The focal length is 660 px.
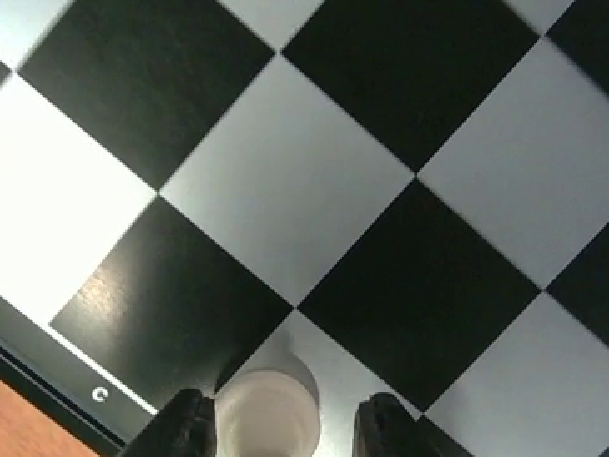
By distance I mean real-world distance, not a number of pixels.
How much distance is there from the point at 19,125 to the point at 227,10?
40 millimetres

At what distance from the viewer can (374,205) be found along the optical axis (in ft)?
0.374

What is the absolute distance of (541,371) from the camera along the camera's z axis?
122mm

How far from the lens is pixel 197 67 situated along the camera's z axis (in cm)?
10.8

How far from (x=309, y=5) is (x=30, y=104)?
1.95 inches

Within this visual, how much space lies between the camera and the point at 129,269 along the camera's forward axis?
0.115 meters

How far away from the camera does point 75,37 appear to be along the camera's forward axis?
4.16 inches

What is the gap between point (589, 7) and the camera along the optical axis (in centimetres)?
10.8

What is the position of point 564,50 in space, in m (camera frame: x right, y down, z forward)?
(0.044, -0.030, 0.110)

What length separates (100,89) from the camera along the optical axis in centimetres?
10.8

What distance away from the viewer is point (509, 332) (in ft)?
0.394

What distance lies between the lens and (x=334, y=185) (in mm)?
113

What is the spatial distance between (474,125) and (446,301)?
3.1 centimetres

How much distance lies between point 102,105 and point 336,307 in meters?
0.054

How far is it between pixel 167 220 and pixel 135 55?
0.028 m

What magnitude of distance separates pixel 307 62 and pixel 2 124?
0.173 ft

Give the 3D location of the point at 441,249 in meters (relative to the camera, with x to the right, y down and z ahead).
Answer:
(0.024, 0.004, 0.116)

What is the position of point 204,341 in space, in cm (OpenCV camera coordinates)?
(-1.8, 2.0, 11.8)
